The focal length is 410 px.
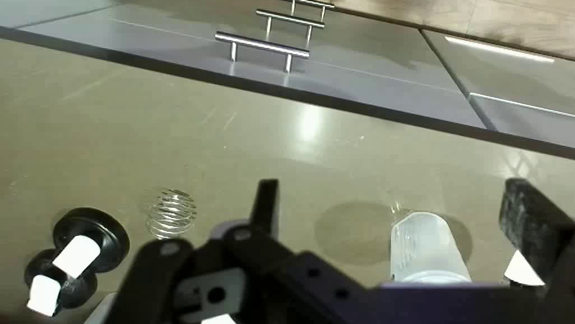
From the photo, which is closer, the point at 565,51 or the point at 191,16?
the point at 191,16

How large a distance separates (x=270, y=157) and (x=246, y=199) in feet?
0.224

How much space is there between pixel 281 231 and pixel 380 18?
942 millimetres

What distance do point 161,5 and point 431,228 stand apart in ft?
2.183

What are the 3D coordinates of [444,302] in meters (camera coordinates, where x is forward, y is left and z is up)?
(0.090, -0.035, -0.031)

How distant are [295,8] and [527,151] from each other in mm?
777

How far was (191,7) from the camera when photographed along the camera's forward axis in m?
0.842

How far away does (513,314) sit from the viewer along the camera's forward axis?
85 mm

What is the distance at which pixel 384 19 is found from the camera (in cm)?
124.6

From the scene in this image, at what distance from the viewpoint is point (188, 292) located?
0.357 ft

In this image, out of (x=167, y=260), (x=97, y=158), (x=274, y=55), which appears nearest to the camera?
(x=167, y=260)

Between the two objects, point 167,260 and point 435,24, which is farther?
point 435,24

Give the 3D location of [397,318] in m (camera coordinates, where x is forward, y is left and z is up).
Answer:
(0.075, -0.020, -0.029)

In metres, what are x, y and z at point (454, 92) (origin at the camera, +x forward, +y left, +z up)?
(0.587, -0.246, 0.102)

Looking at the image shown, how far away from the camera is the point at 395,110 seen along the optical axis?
471 mm

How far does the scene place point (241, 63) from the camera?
1.779 feet

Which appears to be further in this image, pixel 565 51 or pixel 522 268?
pixel 565 51

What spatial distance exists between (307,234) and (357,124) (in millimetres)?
162

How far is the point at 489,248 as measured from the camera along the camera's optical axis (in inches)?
19.36

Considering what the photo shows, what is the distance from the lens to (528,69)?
2.865ft

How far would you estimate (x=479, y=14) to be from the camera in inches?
46.77

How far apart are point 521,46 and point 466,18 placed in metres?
0.193

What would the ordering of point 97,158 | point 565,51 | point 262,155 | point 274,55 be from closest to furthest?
point 262,155 → point 97,158 → point 274,55 → point 565,51
